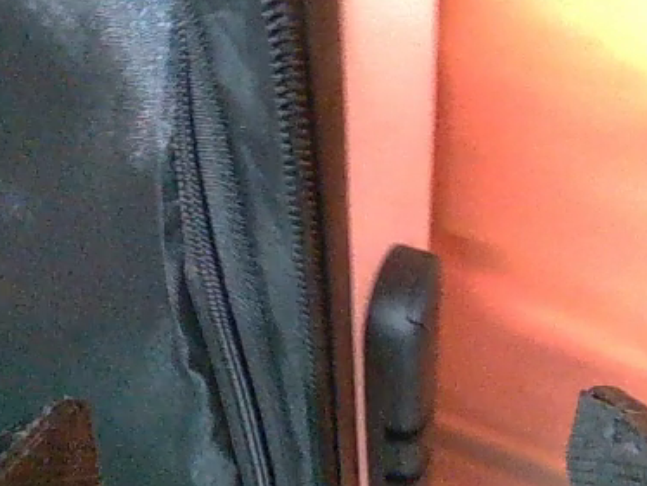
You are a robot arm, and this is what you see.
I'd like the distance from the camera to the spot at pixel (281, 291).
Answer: Around 13.4cm.
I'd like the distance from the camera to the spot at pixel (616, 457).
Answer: Around 8.1cm.
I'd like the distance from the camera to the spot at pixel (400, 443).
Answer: Around 16.8cm.
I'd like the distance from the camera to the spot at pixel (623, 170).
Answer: Around 18.9cm.
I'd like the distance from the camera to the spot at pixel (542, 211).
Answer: Around 20.4cm.
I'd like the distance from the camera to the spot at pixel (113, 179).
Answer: Around 15.7cm.
